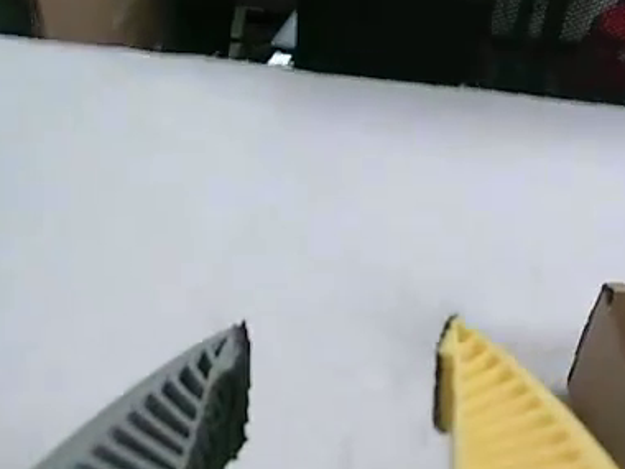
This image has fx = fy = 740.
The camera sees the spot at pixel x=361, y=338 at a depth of 30.2 cm.
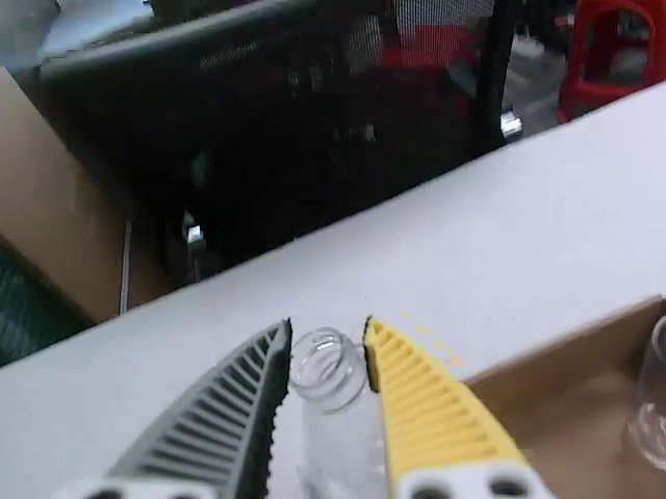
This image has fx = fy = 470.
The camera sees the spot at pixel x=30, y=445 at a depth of 38.9 cm.
